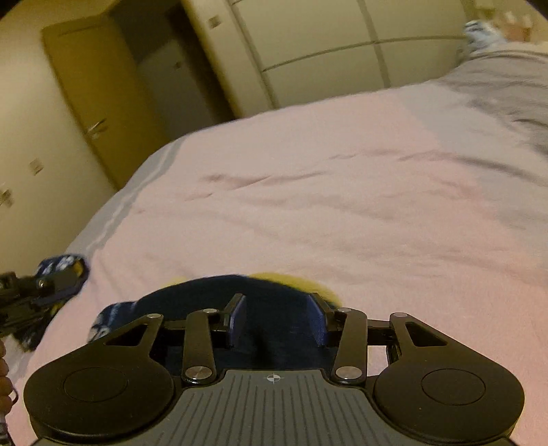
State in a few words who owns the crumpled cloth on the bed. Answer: Can't tell from the photo.
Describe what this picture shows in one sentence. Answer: A black gripper is held over a bed with a pale pink sheet, with a crumpled dark navy and yellow cloth lying on it and cream padded panels behind.
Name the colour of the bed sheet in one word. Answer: Pink
Which lies at a shorter distance from the camera: the point @ column 102, row 102 or the pink bed sheet @ column 308, row 191? Reply in plain English. Answer: Pretty sure it's the pink bed sheet.
Q: distance between the pink bed sheet @ column 308, row 191 and the point @ column 102, row 102? Reply in plain English. Answer: Estimated: 190.8 centimetres.
